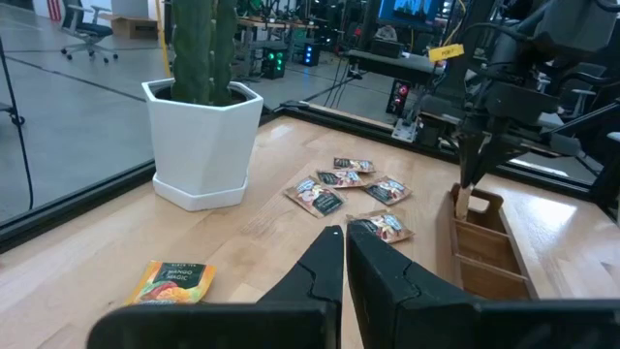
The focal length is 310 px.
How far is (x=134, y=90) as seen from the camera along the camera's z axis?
3071 mm

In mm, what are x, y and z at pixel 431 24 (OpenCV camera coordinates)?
(465, -598, 1218)

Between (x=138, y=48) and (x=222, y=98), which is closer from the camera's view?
(x=222, y=98)

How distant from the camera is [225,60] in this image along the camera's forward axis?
0.35m

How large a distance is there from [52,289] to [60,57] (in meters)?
4.58

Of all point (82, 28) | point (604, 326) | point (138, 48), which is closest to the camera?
point (604, 326)

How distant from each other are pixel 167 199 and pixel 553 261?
0.53 meters

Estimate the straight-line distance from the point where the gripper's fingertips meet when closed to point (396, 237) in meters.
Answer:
0.32

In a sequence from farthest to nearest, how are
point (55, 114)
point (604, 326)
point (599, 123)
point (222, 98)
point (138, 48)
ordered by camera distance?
point (138, 48)
point (55, 114)
point (599, 123)
point (222, 98)
point (604, 326)

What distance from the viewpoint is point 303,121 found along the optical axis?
78.4 centimetres

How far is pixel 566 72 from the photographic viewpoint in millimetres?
339

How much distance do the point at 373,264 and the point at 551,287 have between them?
433 mm

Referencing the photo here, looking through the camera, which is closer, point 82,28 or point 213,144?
point 213,144

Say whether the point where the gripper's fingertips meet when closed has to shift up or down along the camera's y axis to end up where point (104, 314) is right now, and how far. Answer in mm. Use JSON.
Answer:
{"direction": "down", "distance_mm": 93}

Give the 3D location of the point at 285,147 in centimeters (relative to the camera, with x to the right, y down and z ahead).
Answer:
(-5.4, -5.9, 62.4)

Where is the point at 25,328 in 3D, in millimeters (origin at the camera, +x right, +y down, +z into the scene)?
(-216, 113, 234)

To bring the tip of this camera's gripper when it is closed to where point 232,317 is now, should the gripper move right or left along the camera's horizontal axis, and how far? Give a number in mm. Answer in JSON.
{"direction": "left", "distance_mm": 19}

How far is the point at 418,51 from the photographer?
1272 millimetres

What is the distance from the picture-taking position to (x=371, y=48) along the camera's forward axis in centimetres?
121.5

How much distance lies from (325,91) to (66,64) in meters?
2.90

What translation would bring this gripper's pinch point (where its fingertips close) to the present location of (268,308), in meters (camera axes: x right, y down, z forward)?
(-0.015, -0.004, -0.074)

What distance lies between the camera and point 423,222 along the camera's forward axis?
467 mm

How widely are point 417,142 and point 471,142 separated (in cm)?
36.4

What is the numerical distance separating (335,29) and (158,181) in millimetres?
4037

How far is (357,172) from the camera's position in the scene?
0.58 m

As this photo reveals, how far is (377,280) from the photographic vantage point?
7.1 cm

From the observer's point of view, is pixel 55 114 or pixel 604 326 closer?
pixel 604 326
